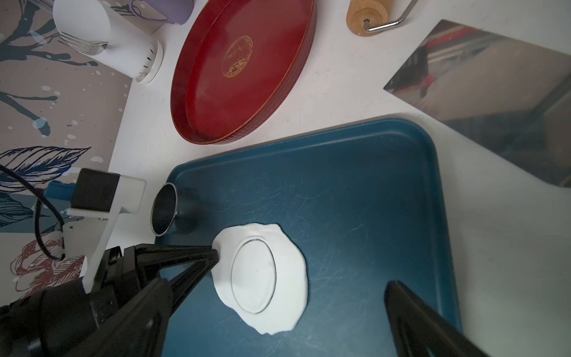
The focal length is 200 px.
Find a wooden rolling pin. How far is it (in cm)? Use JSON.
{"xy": [363, 14], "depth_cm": 19.3}
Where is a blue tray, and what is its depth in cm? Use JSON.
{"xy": [348, 187], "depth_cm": 18.8}
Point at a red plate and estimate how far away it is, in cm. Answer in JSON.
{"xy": [244, 52], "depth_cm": 32.4}
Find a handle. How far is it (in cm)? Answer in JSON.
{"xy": [167, 20], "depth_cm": 49.0}
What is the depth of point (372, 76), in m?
0.20
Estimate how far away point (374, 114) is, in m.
0.20
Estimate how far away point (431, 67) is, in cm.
17.6
